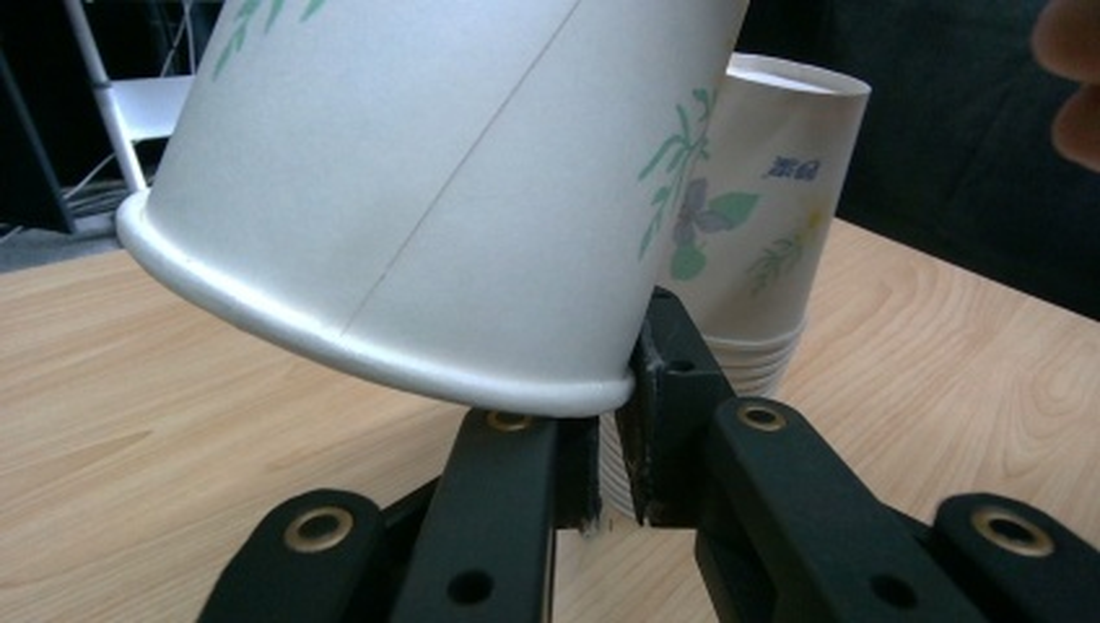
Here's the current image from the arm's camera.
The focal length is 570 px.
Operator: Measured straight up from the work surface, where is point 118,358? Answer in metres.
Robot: 0.00
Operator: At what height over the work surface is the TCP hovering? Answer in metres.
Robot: 0.14
